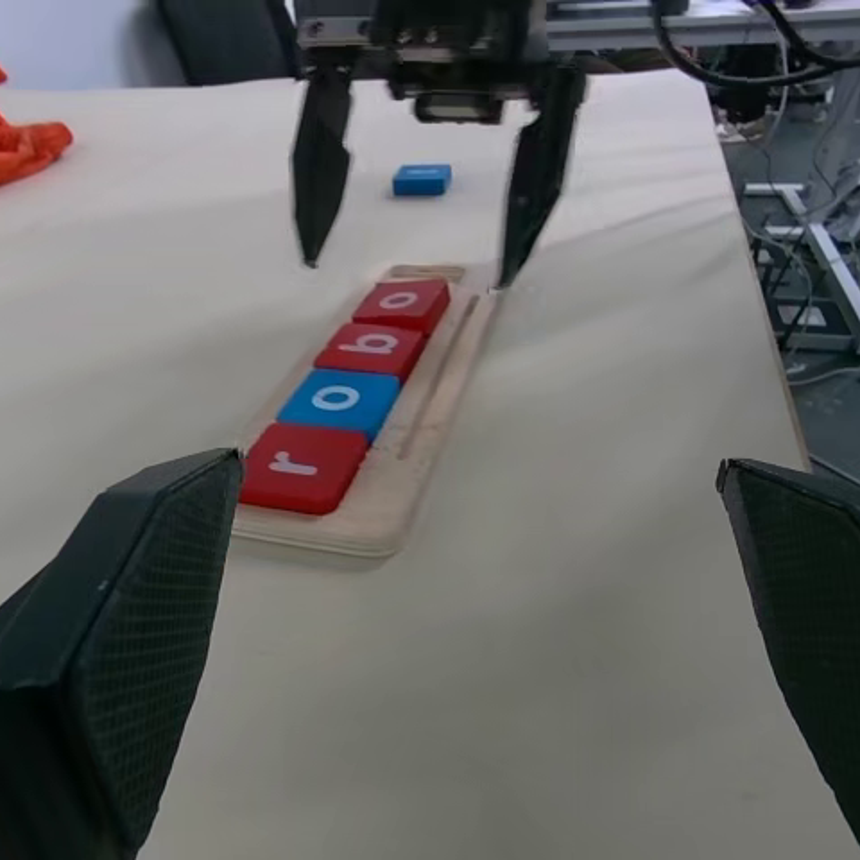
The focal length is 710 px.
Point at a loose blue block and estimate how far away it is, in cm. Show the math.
Position in the image: (423, 176)
Edge pixels: (393, 181), (450, 181)
Size in the image = 450 - 393 = 57 px
Actual size ≈ 2.9 cm
Distance from the camera = focal length × actual size / size in the image = 710 × 2.9 / 57 = 36.1 cm
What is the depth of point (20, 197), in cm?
43.5
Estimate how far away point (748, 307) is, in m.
0.264
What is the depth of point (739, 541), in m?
0.098
